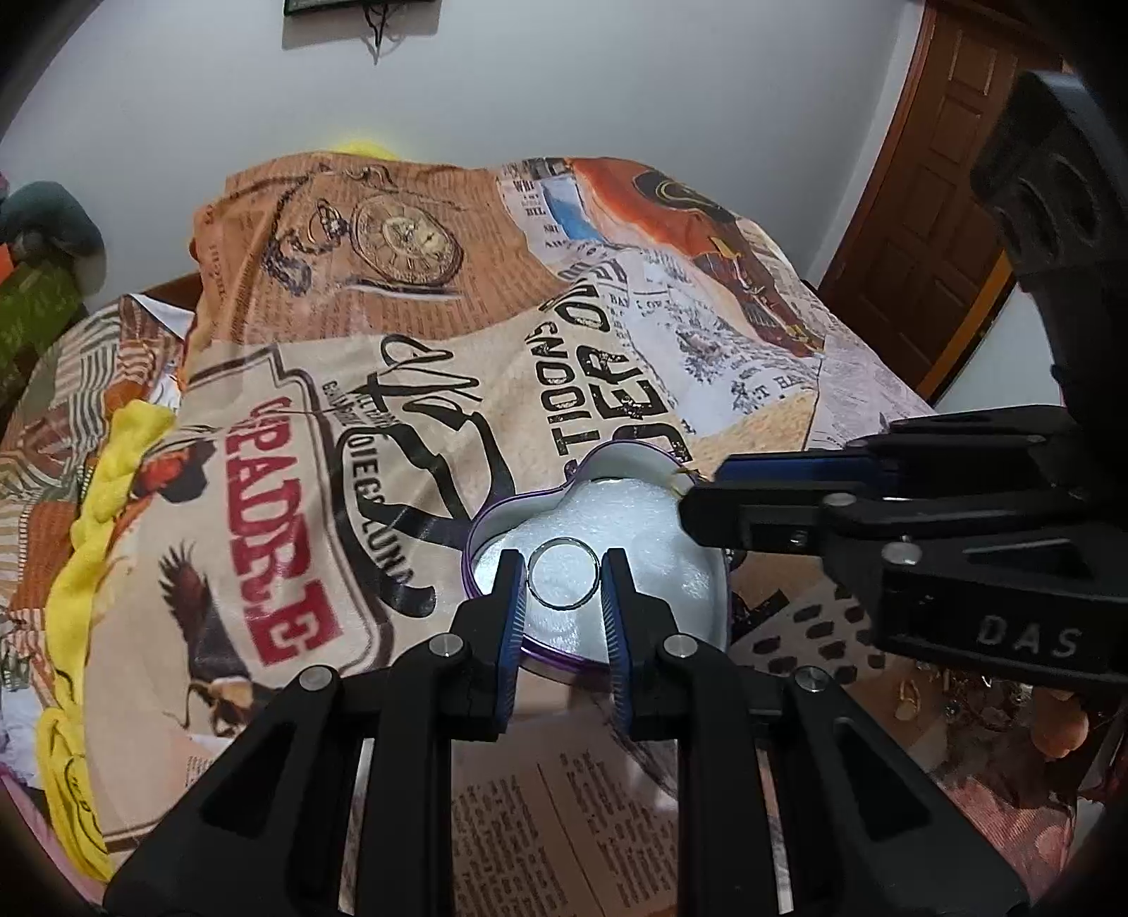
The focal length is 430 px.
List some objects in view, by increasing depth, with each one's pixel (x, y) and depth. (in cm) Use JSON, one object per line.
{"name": "heart-shaped box", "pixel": [636, 460], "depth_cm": 18.2}
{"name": "newspaper print blanket", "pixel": [381, 355], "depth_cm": 32.5}

